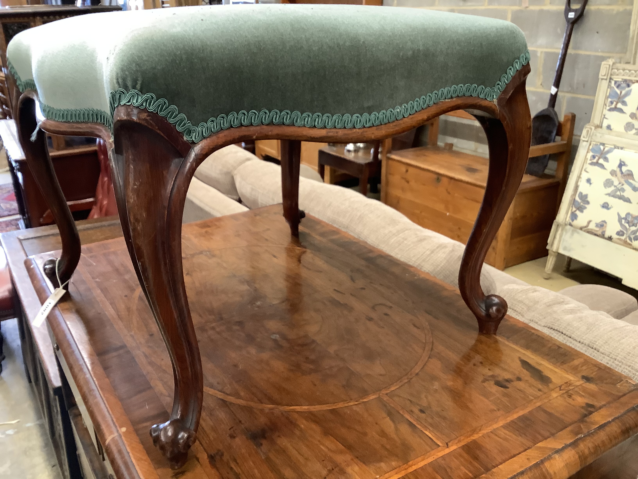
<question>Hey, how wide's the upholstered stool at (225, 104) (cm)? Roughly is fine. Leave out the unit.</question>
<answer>54</answer>
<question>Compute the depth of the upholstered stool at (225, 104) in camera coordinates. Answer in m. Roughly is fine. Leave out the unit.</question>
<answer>0.86</answer>
